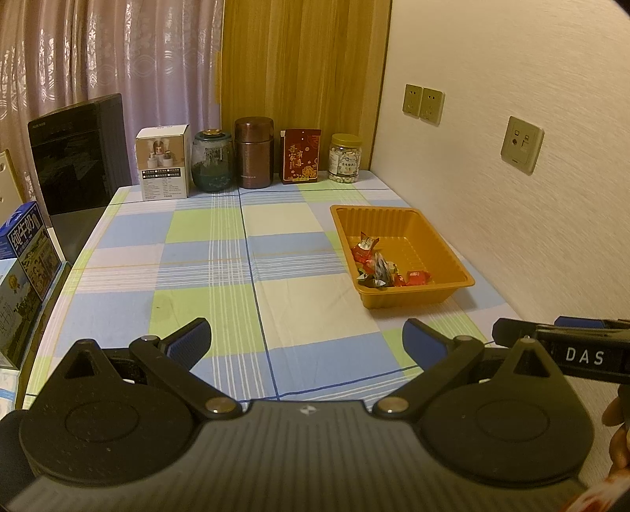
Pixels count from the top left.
- Is the brown canister less than 26 centimeters wide? (Y/N)
= Y
- Direction check: does moving the orange plastic tray located at column 410, row 242 to the brown canister mean going left or right in the image?
= left
- Measured against the orange plastic tray located at column 410, row 242, does the white carton located at column 162, row 148 sit left or right in the frame?
= left
- Is the orange plastic tray located at column 410, row 242 down or up from the brown canister as it appears in the image?
= down
- vertically in the picture, does the orange plastic tray located at column 410, row 242 go down or up to reach the white carton located at column 162, row 148?
= up
